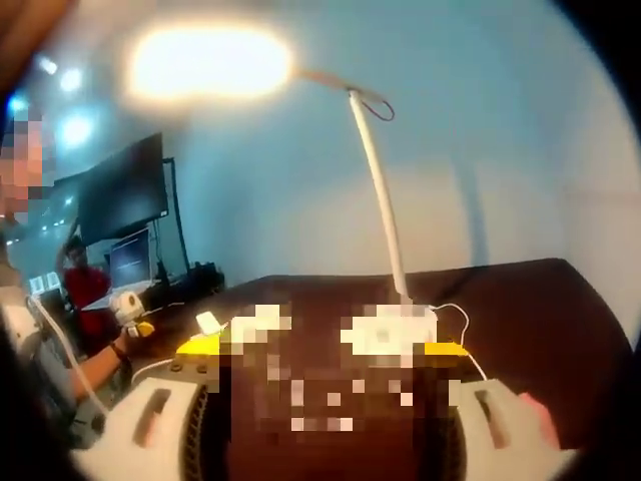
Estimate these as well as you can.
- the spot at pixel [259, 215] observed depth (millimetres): 1028
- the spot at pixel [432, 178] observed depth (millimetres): 486
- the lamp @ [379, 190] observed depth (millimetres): 291
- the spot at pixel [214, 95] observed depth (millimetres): 1215
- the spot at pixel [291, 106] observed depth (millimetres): 741
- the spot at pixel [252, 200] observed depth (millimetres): 1046
